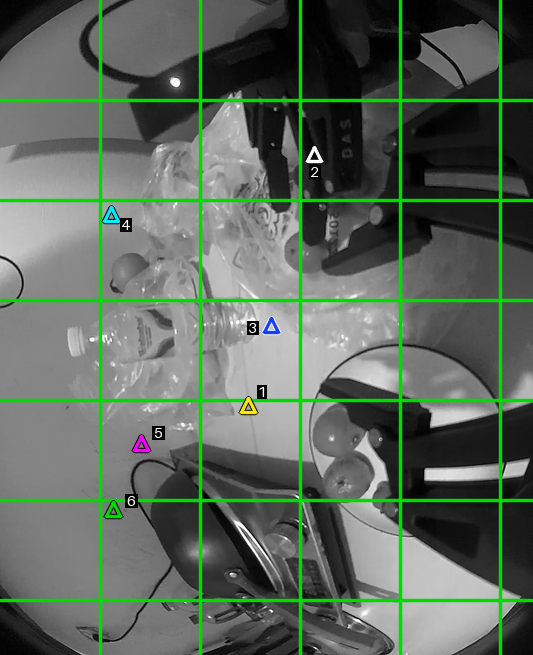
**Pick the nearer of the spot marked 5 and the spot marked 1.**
spot marked 1

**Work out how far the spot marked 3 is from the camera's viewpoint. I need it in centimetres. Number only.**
30.2

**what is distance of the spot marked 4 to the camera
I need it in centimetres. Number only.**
58.3

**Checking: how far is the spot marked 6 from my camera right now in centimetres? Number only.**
39.4

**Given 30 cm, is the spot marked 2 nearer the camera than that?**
Yes.

